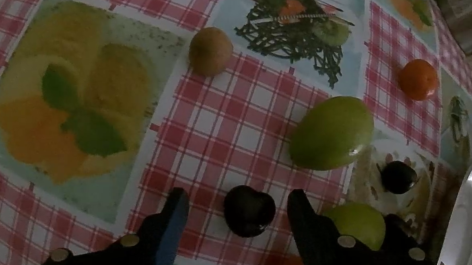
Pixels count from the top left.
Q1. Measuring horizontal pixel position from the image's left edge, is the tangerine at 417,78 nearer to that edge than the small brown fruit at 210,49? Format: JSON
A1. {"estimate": "no"}

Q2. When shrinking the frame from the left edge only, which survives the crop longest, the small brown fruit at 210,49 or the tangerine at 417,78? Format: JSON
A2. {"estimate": "the tangerine"}

